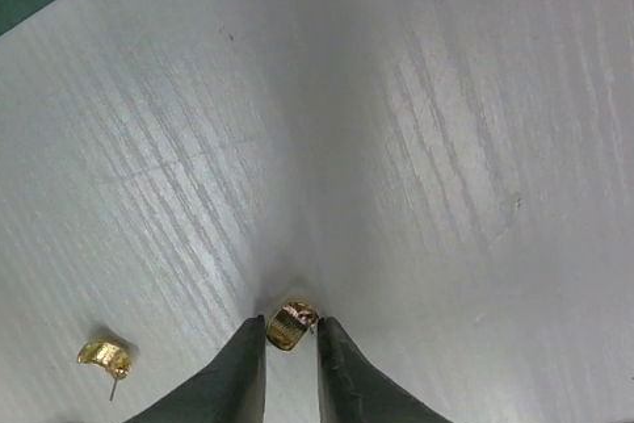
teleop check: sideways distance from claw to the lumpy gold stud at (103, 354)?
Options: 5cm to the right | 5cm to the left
5cm to the left

